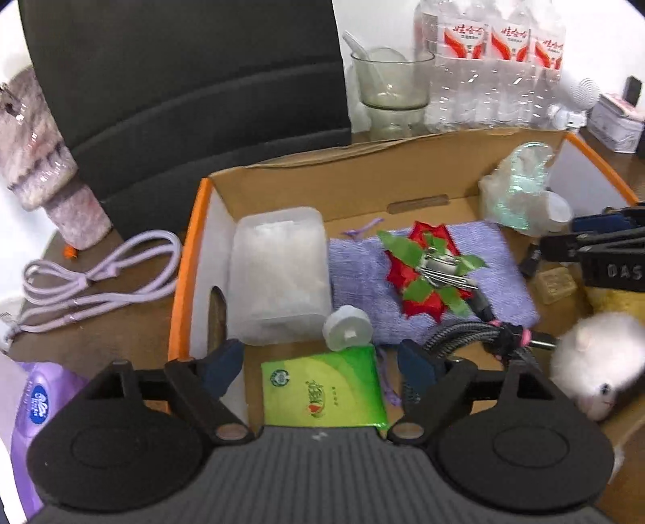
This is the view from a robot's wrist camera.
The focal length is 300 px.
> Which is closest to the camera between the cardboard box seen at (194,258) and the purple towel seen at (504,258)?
the cardboard box
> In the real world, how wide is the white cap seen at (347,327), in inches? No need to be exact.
1 in
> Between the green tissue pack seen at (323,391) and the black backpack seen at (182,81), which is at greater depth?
the black backpack
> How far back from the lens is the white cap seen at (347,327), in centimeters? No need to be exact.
16 cm
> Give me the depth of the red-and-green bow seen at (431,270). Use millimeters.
170 mm
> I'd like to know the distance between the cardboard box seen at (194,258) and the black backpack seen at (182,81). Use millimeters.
143 mm
